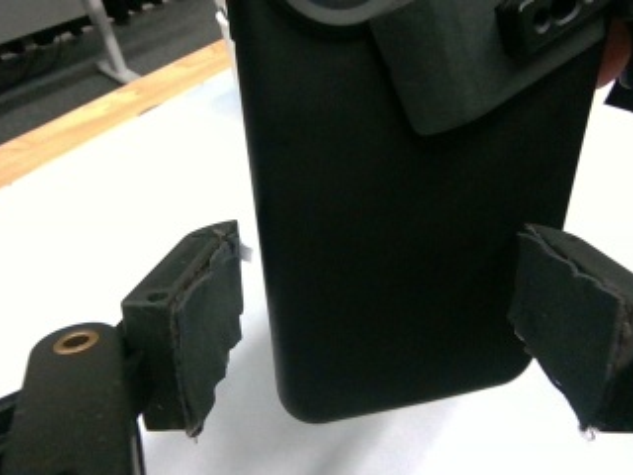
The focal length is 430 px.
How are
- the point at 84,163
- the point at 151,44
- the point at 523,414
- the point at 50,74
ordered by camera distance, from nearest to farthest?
the point at 523,414 → the point at 84,163 → the point at 50,74 → the point at 151,44

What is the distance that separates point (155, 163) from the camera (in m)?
0.368

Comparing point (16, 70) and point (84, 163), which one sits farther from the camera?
point (16, 70)

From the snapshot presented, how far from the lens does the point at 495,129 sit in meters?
0.100

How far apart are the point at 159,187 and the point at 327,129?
0.968 ft

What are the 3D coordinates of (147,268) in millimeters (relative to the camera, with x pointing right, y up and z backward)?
(-113, -21, -293)

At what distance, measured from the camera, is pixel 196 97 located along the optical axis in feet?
1.435

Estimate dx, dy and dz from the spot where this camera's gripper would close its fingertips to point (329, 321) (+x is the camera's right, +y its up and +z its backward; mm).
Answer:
(-12, -15, -1)

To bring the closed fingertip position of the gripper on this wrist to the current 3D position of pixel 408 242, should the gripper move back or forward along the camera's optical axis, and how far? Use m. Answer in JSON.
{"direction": "back", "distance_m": 0.018}

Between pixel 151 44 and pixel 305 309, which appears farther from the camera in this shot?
pixel 151 44

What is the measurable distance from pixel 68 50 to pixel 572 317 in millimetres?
2309

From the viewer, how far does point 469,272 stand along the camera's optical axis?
10.1cm

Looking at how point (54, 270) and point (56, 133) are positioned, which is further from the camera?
point (56, 133)

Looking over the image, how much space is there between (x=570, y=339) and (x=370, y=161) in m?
0.051

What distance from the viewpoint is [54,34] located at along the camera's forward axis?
1.868 m

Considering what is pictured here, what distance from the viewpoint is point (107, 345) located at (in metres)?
0.067

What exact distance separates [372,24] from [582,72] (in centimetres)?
5.4

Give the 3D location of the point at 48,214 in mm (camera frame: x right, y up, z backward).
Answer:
(-201, 17, -331)

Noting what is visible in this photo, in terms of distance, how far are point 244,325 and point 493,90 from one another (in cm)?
21.1

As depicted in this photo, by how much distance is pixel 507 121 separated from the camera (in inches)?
3.92

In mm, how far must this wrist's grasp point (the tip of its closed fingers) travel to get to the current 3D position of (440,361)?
34

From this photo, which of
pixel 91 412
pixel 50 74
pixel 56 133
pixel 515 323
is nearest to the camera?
pixel 91 412

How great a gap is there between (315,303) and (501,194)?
4.9cm

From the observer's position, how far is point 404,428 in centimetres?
21.6

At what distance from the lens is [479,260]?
0.099 m

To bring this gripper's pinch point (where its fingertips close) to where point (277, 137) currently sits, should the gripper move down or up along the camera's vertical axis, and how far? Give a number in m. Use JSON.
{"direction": "up", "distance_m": 0.027}

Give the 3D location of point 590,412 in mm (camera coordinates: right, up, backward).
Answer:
(49, -31, -74)
